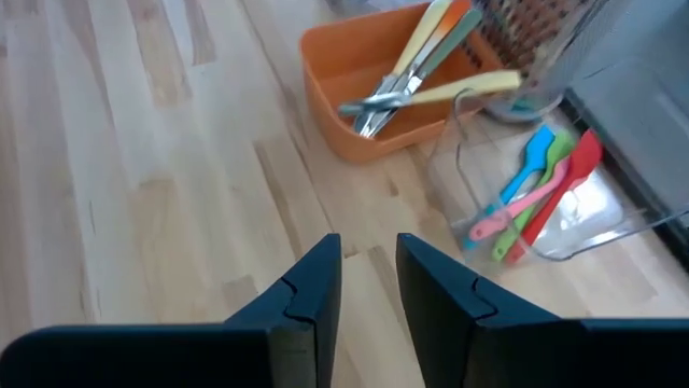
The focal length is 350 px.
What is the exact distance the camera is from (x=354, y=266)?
1.140 feet

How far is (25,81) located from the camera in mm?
382

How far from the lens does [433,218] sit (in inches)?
15.04

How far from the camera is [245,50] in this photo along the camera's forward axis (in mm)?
443

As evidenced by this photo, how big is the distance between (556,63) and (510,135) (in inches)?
3.89

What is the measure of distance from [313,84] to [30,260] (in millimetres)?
299

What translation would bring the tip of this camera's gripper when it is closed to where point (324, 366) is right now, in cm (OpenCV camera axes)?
(-1.4, 1.6, -4.0)

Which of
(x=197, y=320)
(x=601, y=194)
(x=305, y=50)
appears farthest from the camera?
(x=601, y=194)

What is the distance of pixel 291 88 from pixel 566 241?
0.365 m

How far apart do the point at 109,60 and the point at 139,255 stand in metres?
0.244

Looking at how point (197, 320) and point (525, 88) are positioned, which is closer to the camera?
point (197, 320)

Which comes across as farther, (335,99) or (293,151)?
(335,99)

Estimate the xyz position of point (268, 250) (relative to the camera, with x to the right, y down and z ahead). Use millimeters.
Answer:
(-73, 56, 343)

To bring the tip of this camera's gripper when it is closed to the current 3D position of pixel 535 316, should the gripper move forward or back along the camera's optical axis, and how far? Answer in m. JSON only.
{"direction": "back", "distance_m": 0.047}

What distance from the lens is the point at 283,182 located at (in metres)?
0.375

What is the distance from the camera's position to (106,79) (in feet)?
1.304

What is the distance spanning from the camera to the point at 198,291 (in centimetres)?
31.8

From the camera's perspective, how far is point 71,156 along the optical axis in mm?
353

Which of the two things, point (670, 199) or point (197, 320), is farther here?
point (670, 199)

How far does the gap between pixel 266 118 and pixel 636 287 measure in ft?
1.480

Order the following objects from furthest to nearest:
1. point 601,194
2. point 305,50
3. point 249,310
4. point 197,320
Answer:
point 601,194 > point 305,50 > point 197,320 > point 249,310

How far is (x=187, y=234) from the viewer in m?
0.338

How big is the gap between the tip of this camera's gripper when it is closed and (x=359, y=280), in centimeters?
24.3

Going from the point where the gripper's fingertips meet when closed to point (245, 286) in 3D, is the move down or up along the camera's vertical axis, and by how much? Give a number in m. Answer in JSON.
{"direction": "down", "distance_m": 0.068}

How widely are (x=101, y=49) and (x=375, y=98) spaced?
33.0 centimetres

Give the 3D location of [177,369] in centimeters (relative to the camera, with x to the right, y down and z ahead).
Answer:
(-1.7, 1.8, 3.5)

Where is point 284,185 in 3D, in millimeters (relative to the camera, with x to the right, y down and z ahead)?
(-62, -7, 374)
